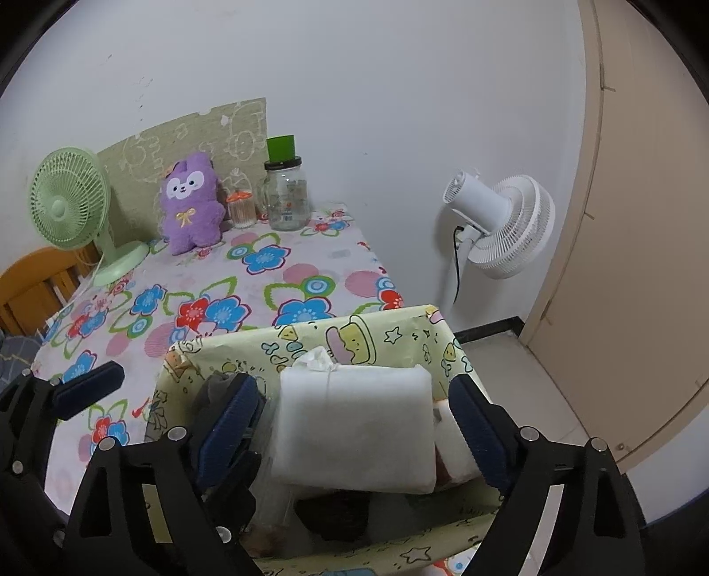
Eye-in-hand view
What distance separates the point at (239, 313) from the camera?

338 mm.

What's the distance between the point at (264, 358) and the point at (353, 446)?

92 mm.

Need depth of the point at (498, 312) from the camera.

1124 mm.

Looking at this photo, would you say the point at (500, 270) is nearer to the camera than the point at (264, 358)?

No.

